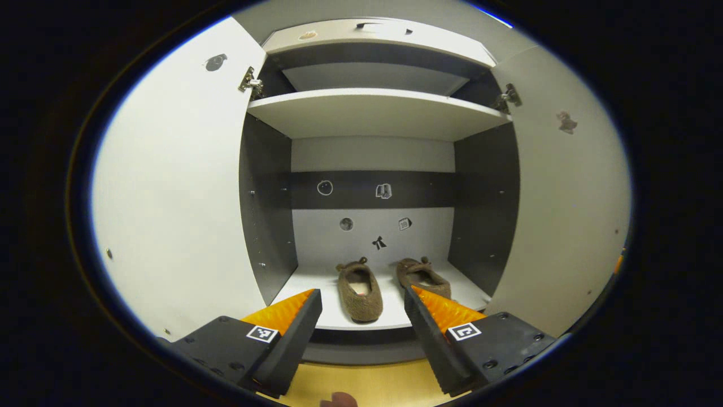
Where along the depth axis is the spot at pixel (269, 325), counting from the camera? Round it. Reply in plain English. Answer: About 3 inches.
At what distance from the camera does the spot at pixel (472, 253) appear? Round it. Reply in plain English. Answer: That's 16 inches.
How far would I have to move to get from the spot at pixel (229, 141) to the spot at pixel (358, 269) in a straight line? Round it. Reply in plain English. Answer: Just about 15 inches.
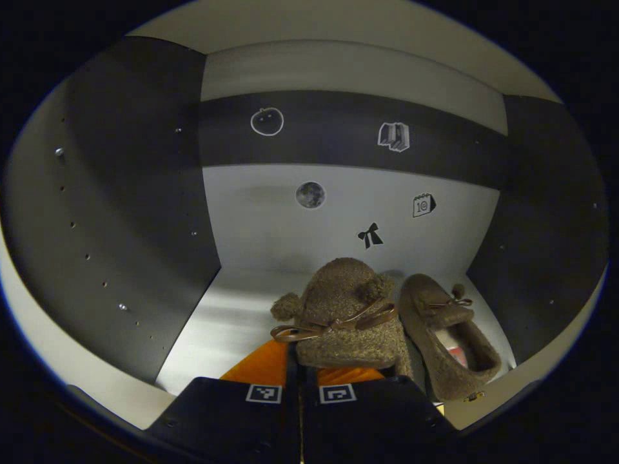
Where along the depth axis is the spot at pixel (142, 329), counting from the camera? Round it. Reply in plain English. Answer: About 5 inches.
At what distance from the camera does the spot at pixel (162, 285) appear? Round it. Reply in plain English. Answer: That's 7 inches.
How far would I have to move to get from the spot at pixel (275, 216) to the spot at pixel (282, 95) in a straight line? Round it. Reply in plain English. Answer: Just about 8 inches.
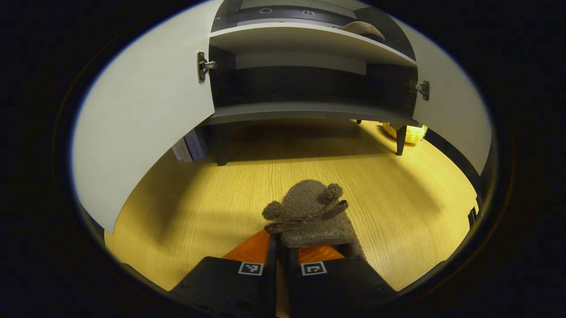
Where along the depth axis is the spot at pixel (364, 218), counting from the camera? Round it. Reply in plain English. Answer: About 7 inches.
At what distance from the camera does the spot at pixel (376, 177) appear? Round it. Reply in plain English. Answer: That's 10 inches.
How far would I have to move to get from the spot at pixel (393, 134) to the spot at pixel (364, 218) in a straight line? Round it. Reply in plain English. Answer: Just about 16 inches.
